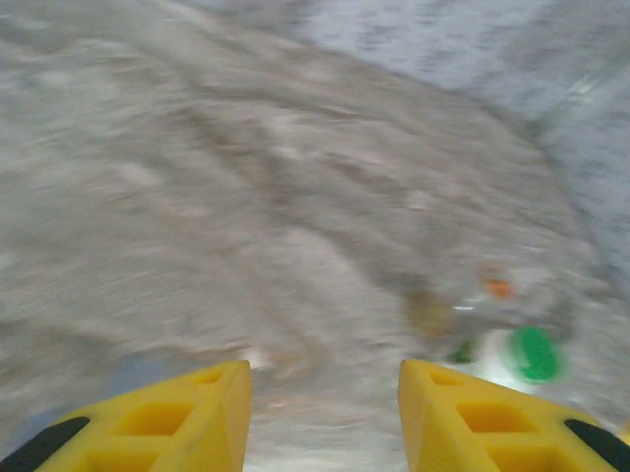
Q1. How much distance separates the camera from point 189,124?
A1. Estimated at 0.369 meters.

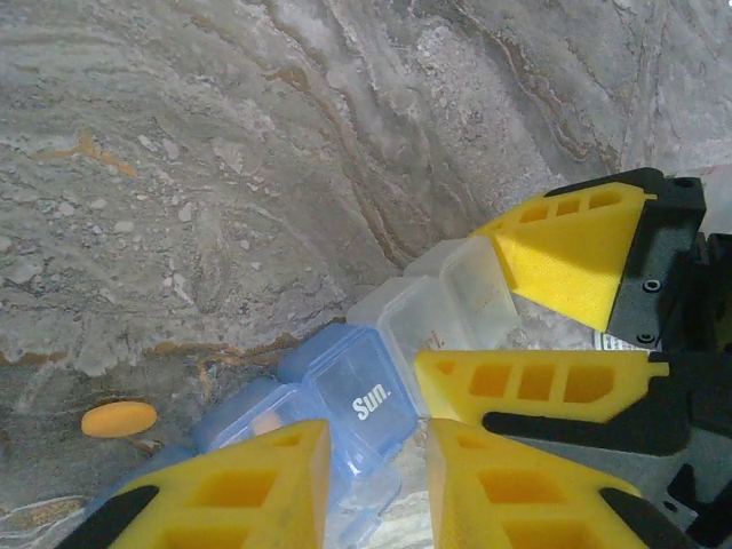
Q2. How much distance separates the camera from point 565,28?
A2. Estimated at 0.233 meters.

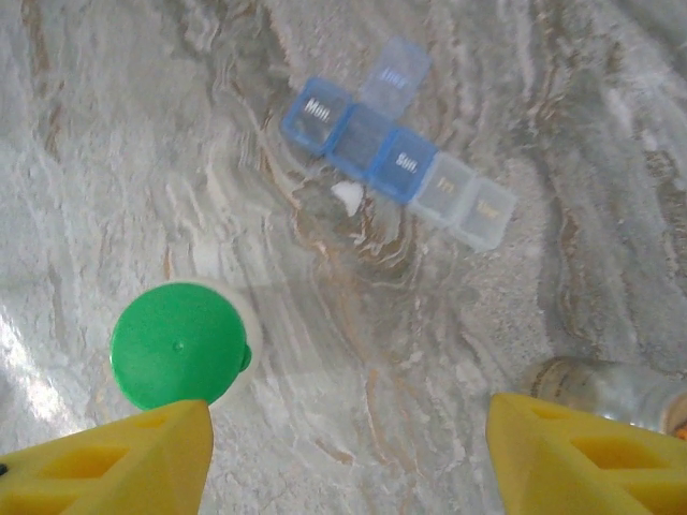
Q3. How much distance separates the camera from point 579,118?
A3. Estimated at 0.300 meters.

